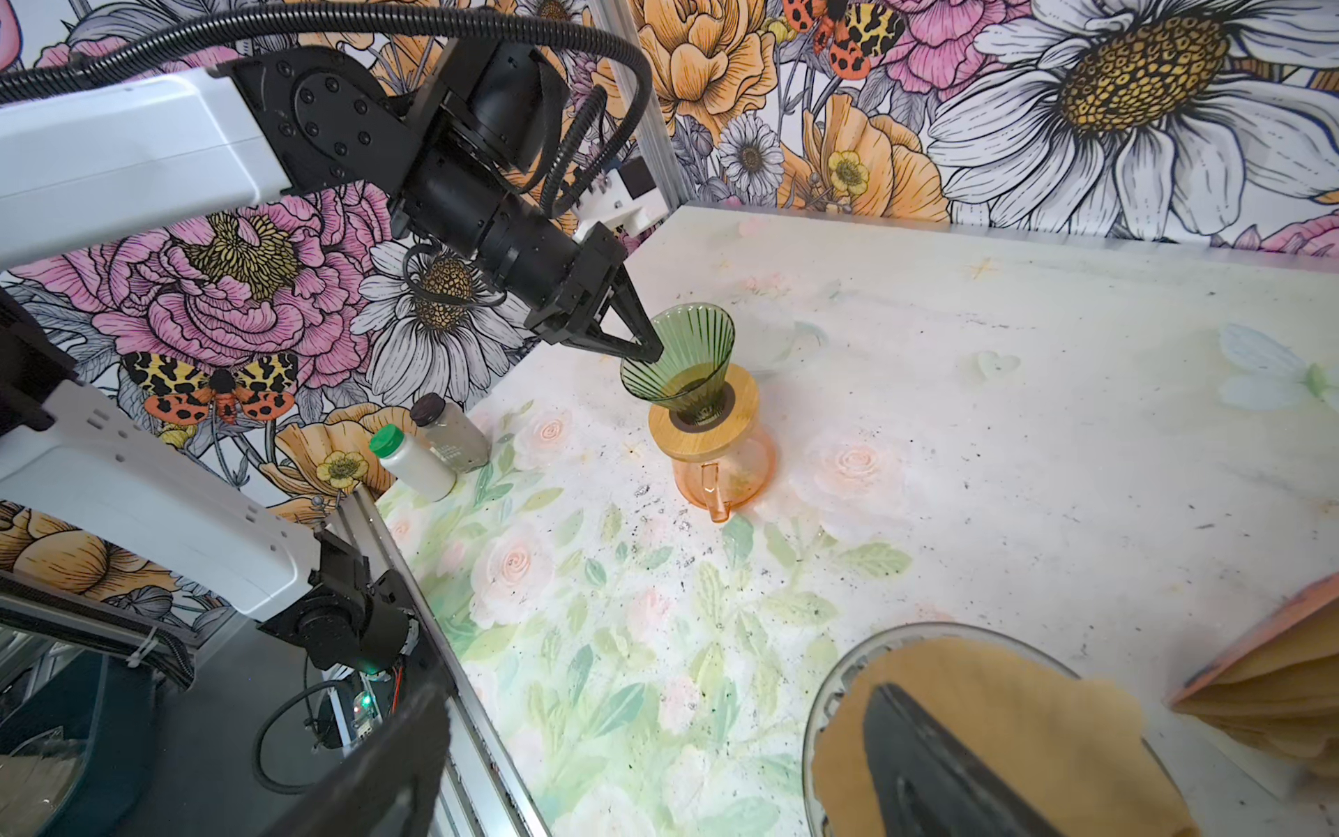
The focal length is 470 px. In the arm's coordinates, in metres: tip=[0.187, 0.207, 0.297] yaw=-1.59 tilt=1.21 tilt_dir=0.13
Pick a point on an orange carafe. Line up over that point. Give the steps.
Orange carafe: pixel (723, 469)
Spot straight below the gripper: (819, 819)
Error right in the picture ≈ -0.022 m
Error up in the picture ≈ 0.229 m
Picture right, in the arm's axes = (cos(yaw), sin(yaw)) = (cos(-1.59), sin(-1.59)) = (-0.019, -1.000)
Picture up, in the arm's axes = (-sin(yaw), cos(yaw)) = (1.000, -0.019)
Move = error right × picture right + error up × picture up = -0.022 × (-0.019, -1.000) + 0.229 × (1.000, -0.019) = (0.229, 0.018) m
Target = tip + move = (0.187, 0.207) + (0.229, 0.018) = (0.416, 0.225) m
Distance to move = √(0.229² + 0.018²) = 0.230 m
Lined up to begin with (within 0.02 m)? 0.230 ≥ 0.02, so no
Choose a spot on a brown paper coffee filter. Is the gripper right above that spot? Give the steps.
Brown paper coffee filter: pixel (1016, 695)
Spot straight below the gripper: (819, 819)
Error right in the picture ≈ 0.094 m
Error up in the picture ≈ 0.020 m
Picture right, in the arm's axes = (cos(yaw), sin(yaw)) = (cos(-1.59), sin(-1.59)) = (-0.019, -1.000)
Picture up, in the arm's axes = (-sin(yaw), cos(yaw)) = (1.000, -0.019)
Move = error right × picture right + error up × picture up = 0.094 × (-0.019, -1.000) + 0.020 × (1.000, -0.019) = (0.018, -0.094) m
Target = tip + move = (0.187, 0.207) + (0.018, -0.094) = (0.205, 0.113) m
Distance to move = √(0.018² + (-0.094)²) = 0.096 m
Lined up (within 0.02 m)? 0.096 ≥ 0.02, so no
